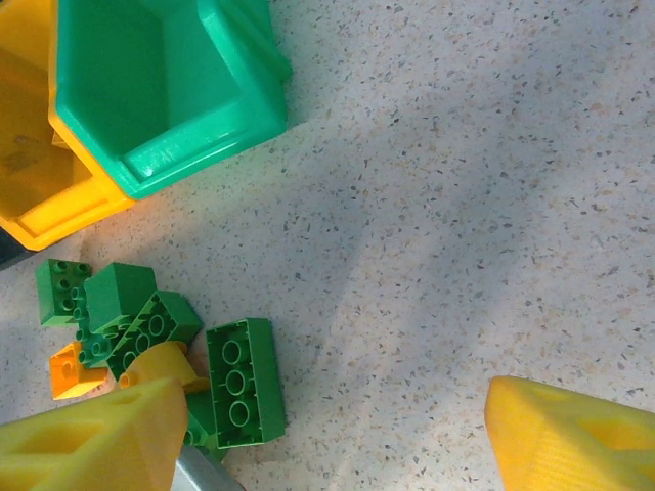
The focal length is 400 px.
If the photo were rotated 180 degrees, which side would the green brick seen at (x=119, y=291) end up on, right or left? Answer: right
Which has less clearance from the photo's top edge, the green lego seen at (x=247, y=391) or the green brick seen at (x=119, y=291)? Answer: the green brick
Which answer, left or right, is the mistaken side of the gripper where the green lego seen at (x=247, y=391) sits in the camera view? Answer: right
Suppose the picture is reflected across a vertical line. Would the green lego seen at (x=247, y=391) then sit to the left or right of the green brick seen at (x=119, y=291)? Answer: left
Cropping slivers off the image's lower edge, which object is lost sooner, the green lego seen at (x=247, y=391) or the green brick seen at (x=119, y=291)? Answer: the green lego
